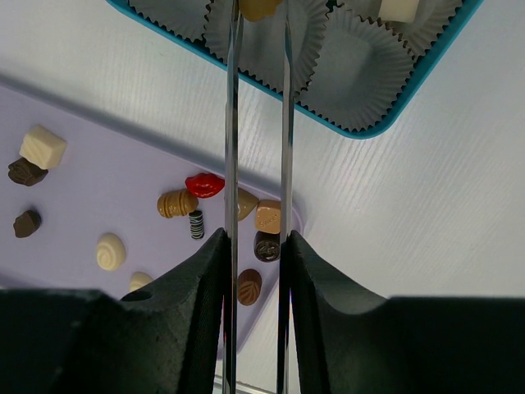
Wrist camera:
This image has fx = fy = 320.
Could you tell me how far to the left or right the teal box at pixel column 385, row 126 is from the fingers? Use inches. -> 2.8 to the right
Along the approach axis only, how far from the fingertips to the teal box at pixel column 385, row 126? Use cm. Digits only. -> 6.4
